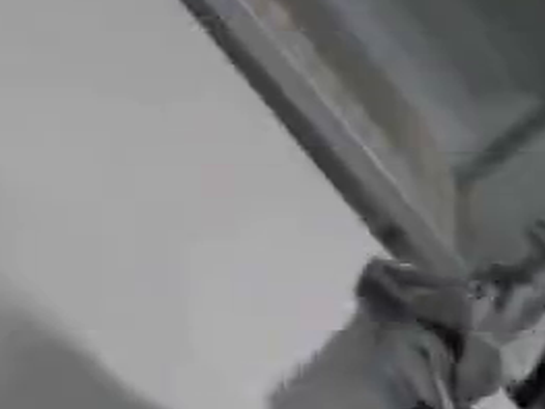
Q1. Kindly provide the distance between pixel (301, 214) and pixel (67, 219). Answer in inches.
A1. 9.1 inches

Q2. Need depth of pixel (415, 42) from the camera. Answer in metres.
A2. 1.264 metres

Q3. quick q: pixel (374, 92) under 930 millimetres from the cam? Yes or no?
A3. No

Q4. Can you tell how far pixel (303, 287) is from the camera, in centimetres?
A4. 47.7 centimetres

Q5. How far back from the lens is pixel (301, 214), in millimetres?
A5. 544 millimetres

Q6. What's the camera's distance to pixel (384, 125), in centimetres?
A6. 114.3 centimetres

